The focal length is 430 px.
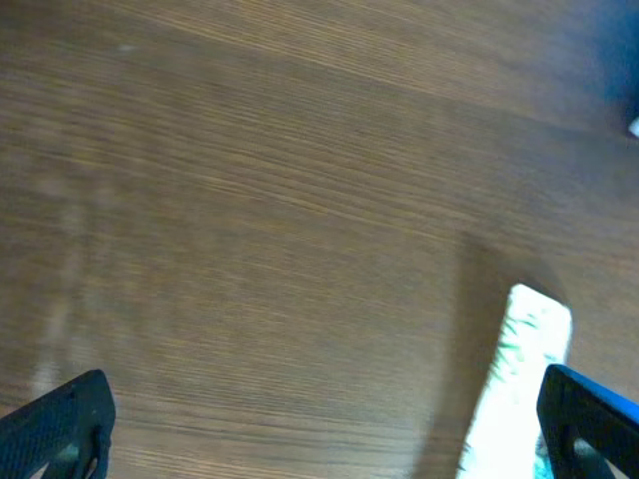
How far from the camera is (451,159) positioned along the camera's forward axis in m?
0.316

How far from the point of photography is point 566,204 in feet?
1.056

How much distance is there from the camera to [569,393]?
8.4cm

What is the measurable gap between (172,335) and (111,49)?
0.655 feet

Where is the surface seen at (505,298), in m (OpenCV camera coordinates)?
(0.136, 0.043, 0.312)

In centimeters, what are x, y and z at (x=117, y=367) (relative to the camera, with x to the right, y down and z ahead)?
(-13.2, 8.4, 28.4)

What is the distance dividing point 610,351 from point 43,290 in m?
0.403

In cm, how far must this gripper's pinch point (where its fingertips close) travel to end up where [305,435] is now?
22.0

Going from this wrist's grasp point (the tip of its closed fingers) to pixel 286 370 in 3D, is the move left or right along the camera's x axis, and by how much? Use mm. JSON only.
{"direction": "left", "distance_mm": 23}

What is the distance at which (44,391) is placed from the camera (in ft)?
0.913

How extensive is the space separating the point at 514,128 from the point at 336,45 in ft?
0.482

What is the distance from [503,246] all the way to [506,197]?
37 mm

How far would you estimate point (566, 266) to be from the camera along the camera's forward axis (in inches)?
12.54

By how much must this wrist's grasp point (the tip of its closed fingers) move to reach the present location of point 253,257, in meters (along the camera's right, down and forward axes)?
(-0.046, -0.022, 0.202)

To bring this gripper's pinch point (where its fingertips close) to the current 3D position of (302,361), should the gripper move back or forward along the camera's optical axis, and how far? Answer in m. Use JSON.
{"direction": "forward", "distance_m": 0.200}

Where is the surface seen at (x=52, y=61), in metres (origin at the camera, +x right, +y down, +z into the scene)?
(-0.180, -0.120, 0.293)

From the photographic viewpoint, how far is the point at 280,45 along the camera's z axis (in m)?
0.309

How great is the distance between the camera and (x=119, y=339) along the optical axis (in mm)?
285

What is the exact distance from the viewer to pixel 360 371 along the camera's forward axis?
0.298 metres

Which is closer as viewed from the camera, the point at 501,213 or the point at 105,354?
the point at 105,354

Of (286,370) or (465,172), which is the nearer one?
(286,370)

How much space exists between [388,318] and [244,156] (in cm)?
15.1

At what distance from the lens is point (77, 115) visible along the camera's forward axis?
29.2cm

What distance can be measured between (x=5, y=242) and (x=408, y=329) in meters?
0.274
